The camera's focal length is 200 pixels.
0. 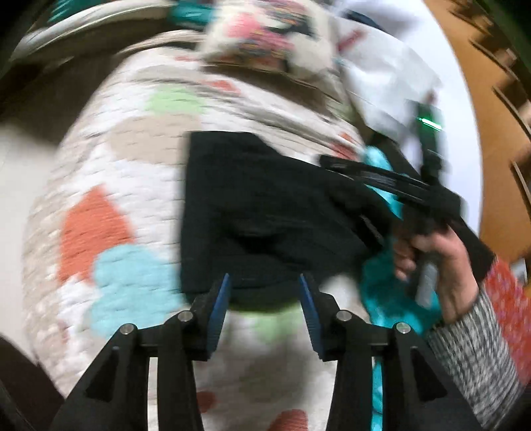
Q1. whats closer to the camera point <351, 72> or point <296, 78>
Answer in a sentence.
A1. That's point <296, 78>.

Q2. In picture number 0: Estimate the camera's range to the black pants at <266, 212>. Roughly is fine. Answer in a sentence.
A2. That's 228 mm.

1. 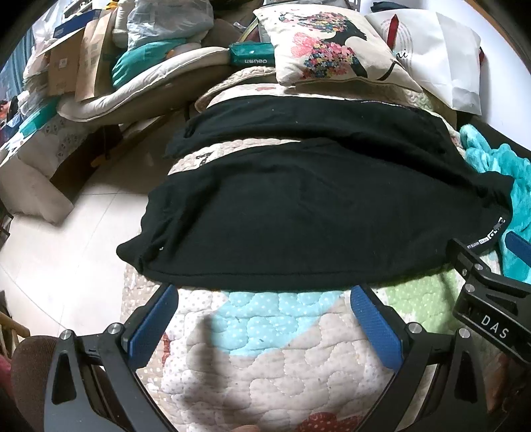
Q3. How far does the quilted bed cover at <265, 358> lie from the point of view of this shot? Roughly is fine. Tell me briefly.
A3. Maybe 108 mm.

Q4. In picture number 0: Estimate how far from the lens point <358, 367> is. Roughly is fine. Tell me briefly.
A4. 49 mm, roughly.

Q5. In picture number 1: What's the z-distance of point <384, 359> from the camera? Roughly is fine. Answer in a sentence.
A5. Point <384, 359> sits about 63 mm away.

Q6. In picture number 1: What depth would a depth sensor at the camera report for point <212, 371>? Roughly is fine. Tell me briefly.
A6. Roughly 103 mm from the viewpoint.

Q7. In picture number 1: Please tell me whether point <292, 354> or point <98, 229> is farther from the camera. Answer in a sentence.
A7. Point <98, 229>, it's more distant.

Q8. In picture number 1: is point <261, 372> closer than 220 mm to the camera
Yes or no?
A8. yes

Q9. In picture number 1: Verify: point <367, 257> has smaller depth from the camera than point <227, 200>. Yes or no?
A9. yes

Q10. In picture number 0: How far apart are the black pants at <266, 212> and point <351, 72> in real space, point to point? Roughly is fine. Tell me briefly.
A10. Roughly 603 mm.

